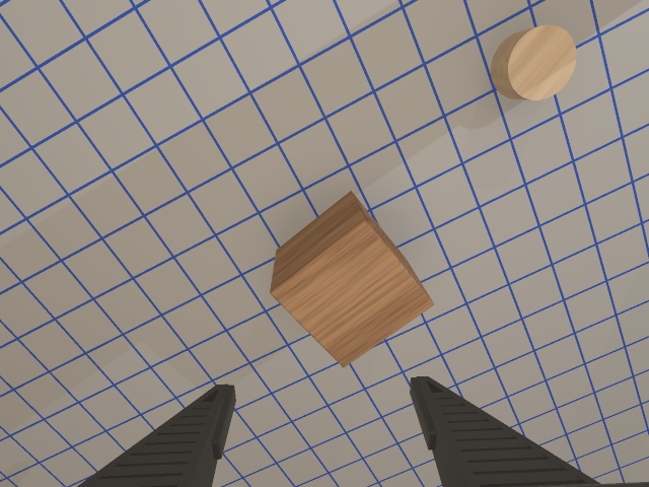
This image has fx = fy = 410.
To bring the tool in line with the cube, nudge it right.
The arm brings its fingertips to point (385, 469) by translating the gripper 5.3 cm to the right, 19.6 cm down and 14.3 cm forward.
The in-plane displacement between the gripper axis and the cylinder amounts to 10.9 cm to the right and 10.1 cm up.
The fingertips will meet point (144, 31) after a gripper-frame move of 8.8 cm to the left, 11.6 cm up and 13.1 cm forward.
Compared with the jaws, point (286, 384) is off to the left.
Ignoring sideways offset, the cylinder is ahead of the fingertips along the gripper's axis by 11.7 cm.
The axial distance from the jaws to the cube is 7.8 cm.
